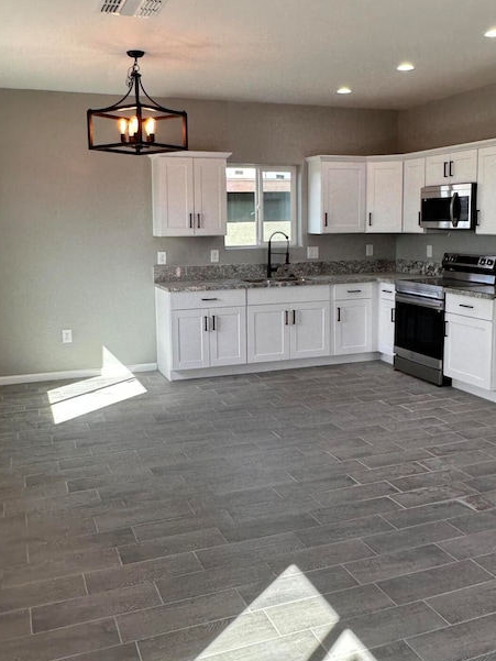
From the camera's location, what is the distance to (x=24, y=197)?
582cm

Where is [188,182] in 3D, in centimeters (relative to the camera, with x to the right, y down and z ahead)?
(-57, -142, 607)

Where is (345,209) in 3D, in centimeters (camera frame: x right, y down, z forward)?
(103, -127, 666)

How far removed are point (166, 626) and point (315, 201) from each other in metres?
4.97

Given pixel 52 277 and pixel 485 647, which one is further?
pixel 52 277

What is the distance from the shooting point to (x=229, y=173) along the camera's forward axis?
6583mm

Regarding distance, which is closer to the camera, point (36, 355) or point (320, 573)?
point (320, 573)

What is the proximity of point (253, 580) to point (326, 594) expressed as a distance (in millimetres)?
316

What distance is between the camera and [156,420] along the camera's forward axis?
4885mm

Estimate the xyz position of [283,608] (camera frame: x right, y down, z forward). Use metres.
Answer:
(0.14, 1.08, 2.55)

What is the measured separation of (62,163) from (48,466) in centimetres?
307

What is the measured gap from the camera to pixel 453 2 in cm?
345

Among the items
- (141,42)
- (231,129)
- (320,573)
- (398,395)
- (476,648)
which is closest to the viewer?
(476,648)

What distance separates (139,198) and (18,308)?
153 cm

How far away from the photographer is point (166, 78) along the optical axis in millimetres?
5297

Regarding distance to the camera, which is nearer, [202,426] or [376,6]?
[376,6]

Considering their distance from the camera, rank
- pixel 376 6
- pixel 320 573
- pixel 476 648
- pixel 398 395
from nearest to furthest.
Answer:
pixel 476 648
pixel 320 573
pixel 376 6
pixel 398 395

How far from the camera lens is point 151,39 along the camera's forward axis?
4.10 meters

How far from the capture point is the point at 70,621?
8.20ft

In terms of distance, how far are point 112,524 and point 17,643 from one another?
931mm

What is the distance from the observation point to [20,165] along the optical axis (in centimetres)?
576

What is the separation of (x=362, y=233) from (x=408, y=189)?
0.76 meters

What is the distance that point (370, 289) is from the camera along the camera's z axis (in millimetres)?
6515
